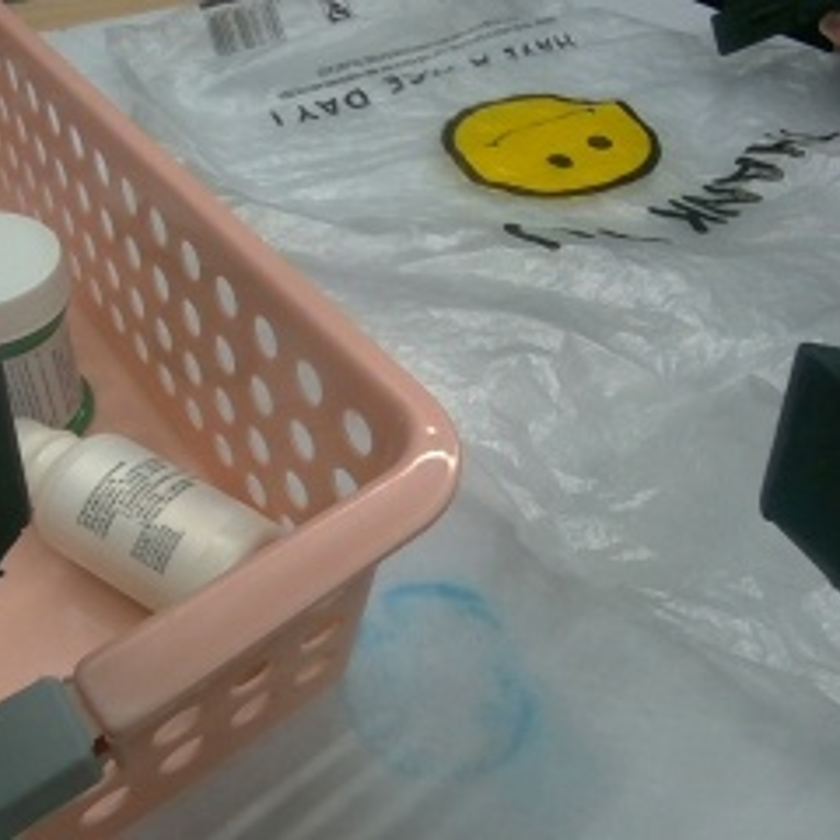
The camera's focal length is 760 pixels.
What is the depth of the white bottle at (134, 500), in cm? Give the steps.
Real size ≈ 2.9 cm
Opposite edges: (94, 572), (159, 456)
Apparent size = sqrt((159 - 94)^2 + (572 - 456)^2) = 133 px
Distance = focal length * real size / apparent size = 760 * 2.9 / 133 = 16.6 cm
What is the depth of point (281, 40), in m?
0.373
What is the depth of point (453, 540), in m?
0.202
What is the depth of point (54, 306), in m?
0.183
